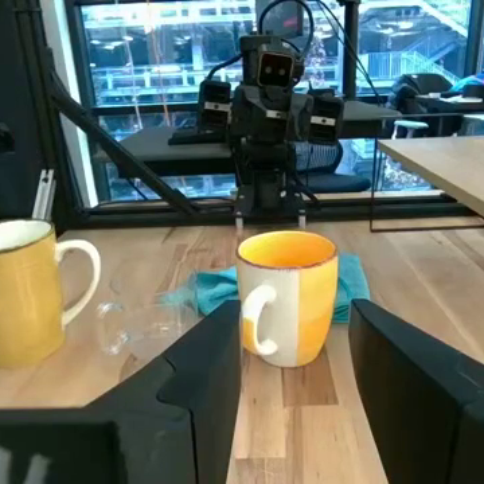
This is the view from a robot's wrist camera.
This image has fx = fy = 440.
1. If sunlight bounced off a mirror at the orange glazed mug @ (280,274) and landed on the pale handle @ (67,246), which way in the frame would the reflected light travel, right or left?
Left
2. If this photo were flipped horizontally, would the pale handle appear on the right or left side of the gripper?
Right
